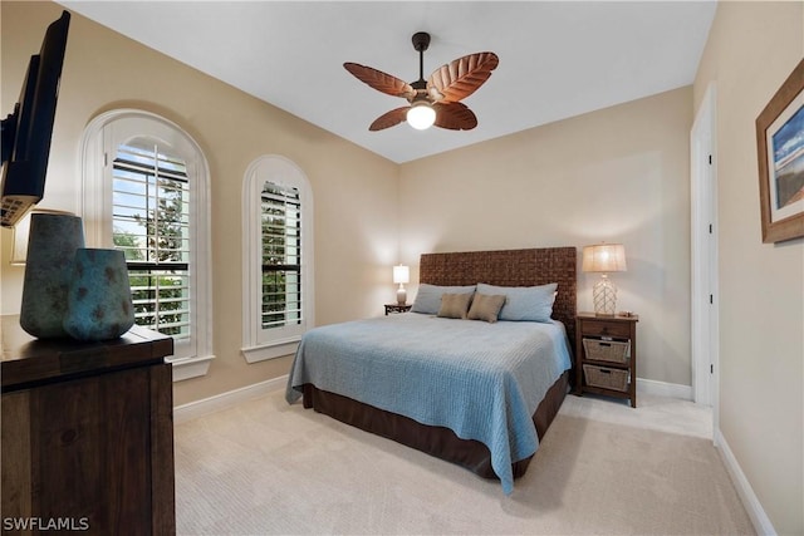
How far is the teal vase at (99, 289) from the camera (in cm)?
76.0
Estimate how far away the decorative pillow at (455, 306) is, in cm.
361.3
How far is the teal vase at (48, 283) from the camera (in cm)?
77.1
